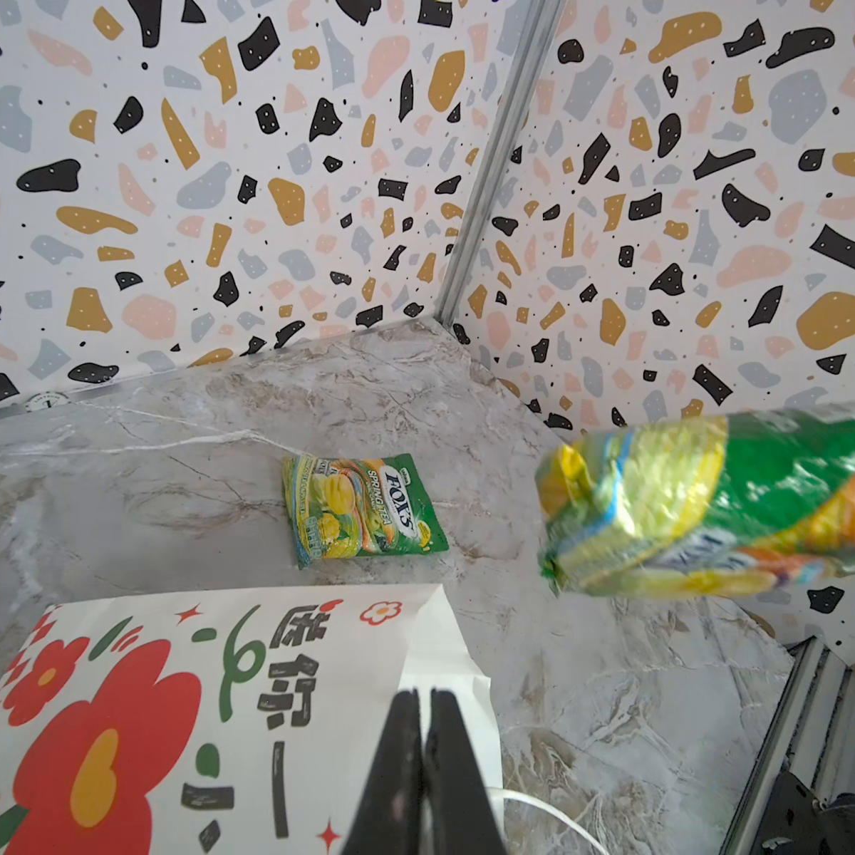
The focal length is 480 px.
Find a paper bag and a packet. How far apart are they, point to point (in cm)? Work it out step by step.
Paper bag: pixel (181, 719), depth ~ 18.3 cm
Packet: pixel (362, 509), depth ~ 50.5 cm
Difference in the image plane ~ 4.5 cm
Depth difference = 50.5 - 18.3 = 32.2 cm
Straight-line distance = sqrt(difference in the image plane**2 + depth difference**2) = sqrt(4.5**2 + 32.2**2) = 32.5 cm
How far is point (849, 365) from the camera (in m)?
0.536
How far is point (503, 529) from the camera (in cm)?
58.8
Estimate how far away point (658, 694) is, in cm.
50.2
